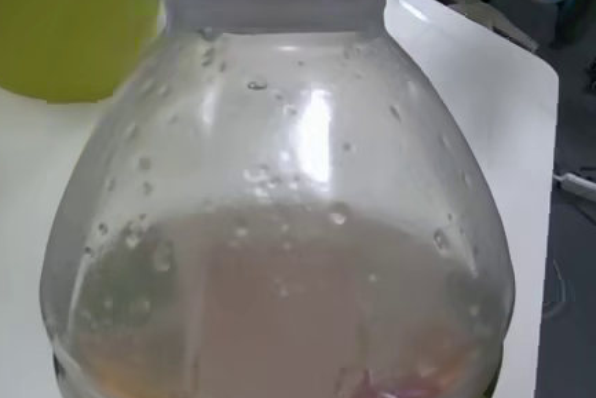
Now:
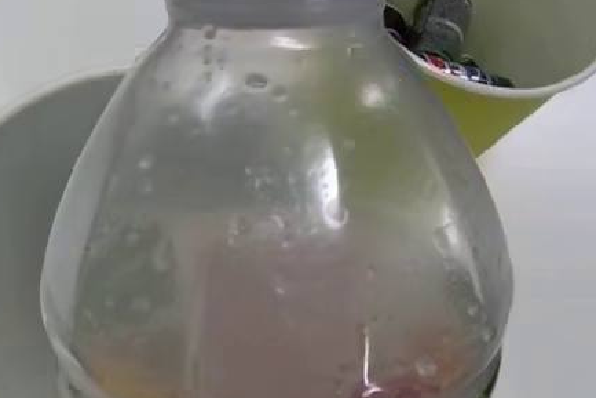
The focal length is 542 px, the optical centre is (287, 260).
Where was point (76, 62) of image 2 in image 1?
out of view
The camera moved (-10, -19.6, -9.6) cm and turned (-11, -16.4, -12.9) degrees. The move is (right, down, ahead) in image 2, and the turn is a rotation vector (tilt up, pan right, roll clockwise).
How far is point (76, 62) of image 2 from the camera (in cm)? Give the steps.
In image 1: out of view, so can't triangulate
Estimated depth ≈ 52.8 cm
